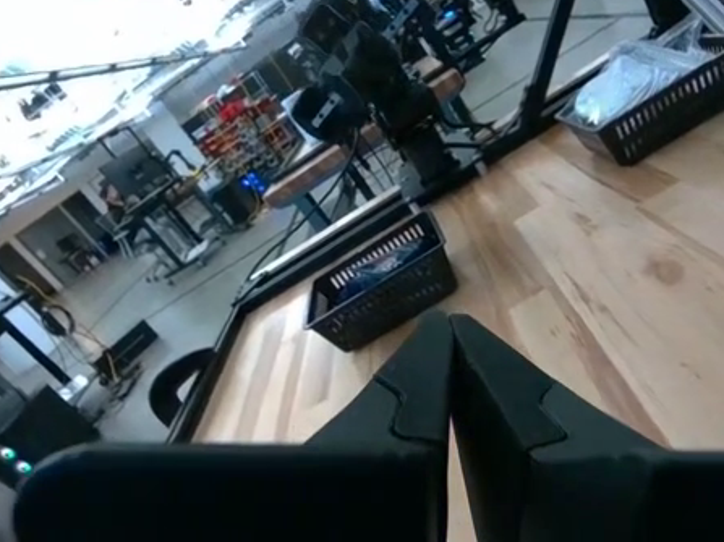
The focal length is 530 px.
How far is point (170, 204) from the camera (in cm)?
566.1
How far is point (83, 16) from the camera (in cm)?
465.0
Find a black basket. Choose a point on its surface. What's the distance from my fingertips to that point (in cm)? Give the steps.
Where the fingertips would meet: at (449, 347), depth ≈ 11.0 cm
Black basket: at (352, 322), depth ≈ 49.3 cm
Forward = object depth − fingertip depth = 49.3 − 11.0 = 38.3 cm
Right of the fingertips ≈ -5.5 cm
Down from the fingertips ≈ 4.4 cm
Distance = √(forward² + right² + down²) = √(38.3² + (-5.5)² + 4.4²) = 38.9 cm
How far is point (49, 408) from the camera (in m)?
3.293
